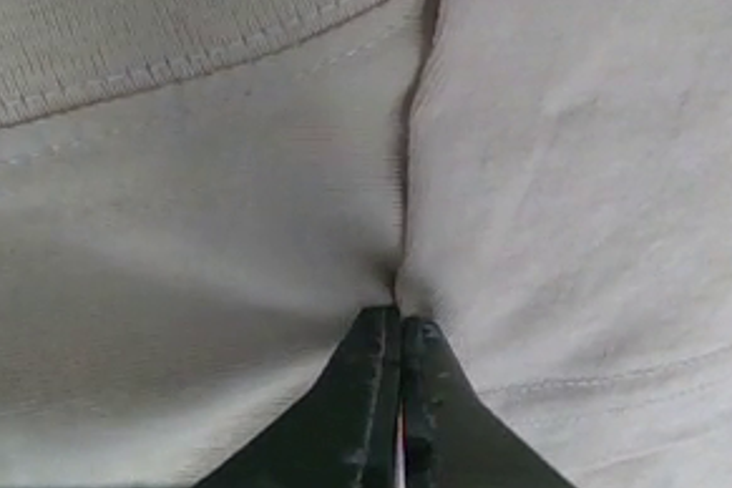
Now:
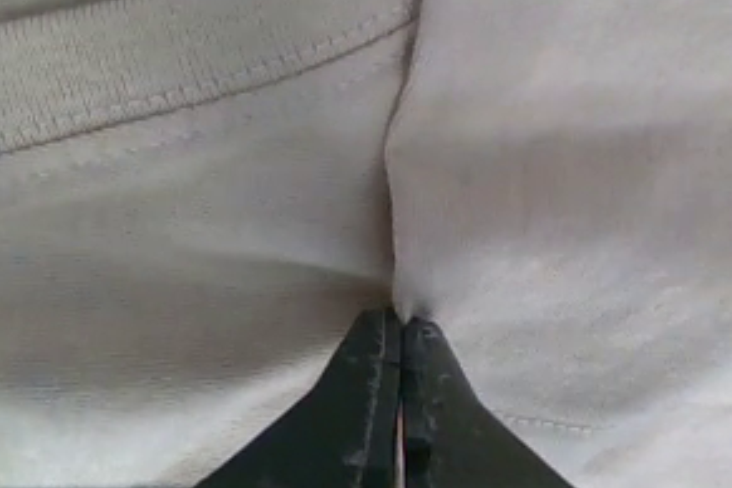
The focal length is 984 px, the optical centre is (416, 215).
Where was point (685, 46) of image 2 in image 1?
out of view
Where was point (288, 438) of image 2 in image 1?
on the gripper
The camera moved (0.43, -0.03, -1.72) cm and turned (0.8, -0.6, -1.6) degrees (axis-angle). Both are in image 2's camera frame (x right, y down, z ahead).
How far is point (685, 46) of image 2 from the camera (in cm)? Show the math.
Same point in image 1: out of view, so can't triangulate
Estimated depth ≈ 14.9 cm
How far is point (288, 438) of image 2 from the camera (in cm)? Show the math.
Same point in image 1: it moves with the camera, so can't triangulate
Estimated depth ≈ 9.4 cm
